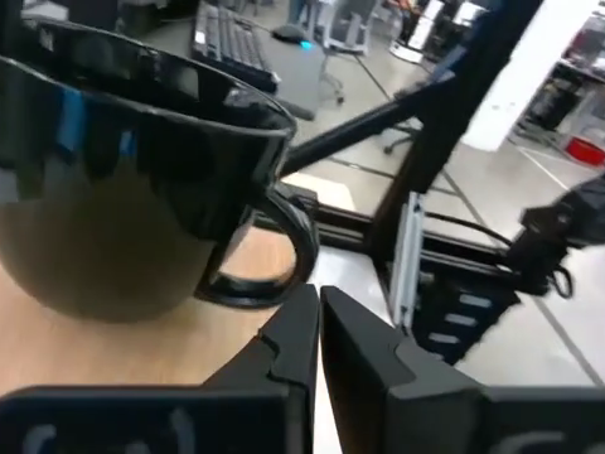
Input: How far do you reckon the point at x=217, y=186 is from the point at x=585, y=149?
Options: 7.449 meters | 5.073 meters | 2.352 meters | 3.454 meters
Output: 5.073 meters
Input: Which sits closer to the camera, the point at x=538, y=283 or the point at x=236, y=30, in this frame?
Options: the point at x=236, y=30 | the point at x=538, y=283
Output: the point at x=538, y=283
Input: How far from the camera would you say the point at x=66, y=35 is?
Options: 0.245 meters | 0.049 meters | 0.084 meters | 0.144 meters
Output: 0.144 meters
